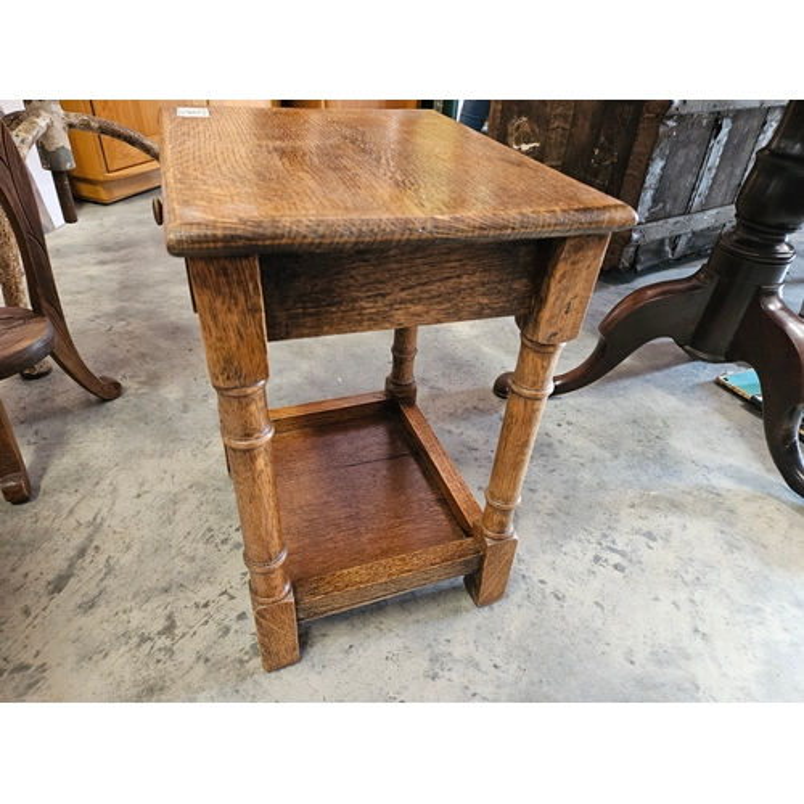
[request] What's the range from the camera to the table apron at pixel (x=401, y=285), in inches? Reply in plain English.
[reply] From where the picture was taken, the table apron at pixel (x=401, y=285) is about 20.2 inches away.
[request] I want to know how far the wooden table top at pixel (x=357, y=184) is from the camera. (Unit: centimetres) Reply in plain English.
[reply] The z-distance from the camera to the wooden table top at pixel (x=357, y=184) is 51.7 centimetres.
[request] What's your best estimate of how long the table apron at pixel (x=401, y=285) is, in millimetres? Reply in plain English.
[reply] Along its longest axis, the table apron at pixel (x=401, y=285) measures 206 millimetres.
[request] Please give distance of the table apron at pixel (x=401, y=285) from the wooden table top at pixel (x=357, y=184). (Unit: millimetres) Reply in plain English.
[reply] The vector from the table apron at pixel (x=401, y=285) to the wooden table top at pixel (x=357, y=184) has a length of 82 millimetres.
